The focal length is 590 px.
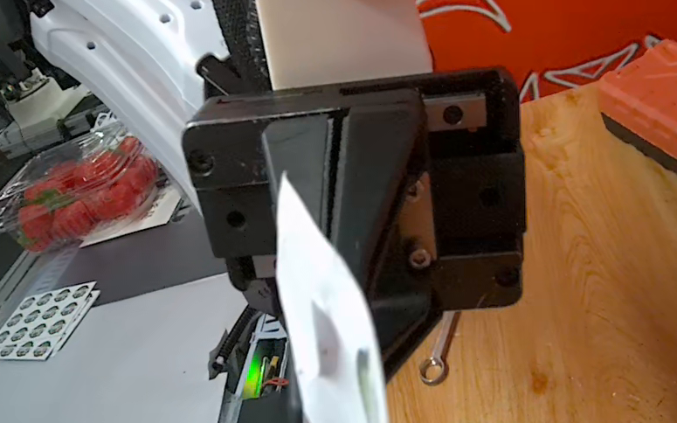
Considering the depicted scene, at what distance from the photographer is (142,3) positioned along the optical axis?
14.03 inches

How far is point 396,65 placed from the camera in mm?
182

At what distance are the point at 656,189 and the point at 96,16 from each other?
0.46 m

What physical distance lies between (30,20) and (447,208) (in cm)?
38.1

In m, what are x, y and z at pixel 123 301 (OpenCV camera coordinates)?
(-0.259, 0.099, 0.744)

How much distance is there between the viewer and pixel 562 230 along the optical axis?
51.1 cm

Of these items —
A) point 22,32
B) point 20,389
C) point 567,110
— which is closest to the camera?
point 22,32

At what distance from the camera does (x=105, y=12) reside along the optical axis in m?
0.37

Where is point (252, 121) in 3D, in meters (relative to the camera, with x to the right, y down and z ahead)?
(-0.024, -0.025, 0.169)

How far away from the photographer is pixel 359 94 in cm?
17.4

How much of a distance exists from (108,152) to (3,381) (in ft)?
1.07

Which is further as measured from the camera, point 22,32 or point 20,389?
point 20,389

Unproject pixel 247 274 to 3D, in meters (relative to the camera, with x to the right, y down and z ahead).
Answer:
(-0.030, 0.019, 0.202)

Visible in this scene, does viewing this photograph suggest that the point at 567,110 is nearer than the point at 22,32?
No

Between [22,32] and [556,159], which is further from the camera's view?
[556,159]

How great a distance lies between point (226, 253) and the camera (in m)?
0.19

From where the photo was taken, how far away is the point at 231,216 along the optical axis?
0.605ft

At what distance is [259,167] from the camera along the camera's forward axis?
0.17 metres

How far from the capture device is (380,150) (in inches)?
5.55

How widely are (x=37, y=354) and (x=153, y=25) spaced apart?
51.5cm

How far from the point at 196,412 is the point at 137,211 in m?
0.42

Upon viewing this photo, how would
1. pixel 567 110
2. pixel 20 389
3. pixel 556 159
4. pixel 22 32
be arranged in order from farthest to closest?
1. pixel 20 389
2. pixel 567 110
3. pixel 556 159
4. pixel 22 32

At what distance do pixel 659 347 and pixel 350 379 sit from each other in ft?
1.24
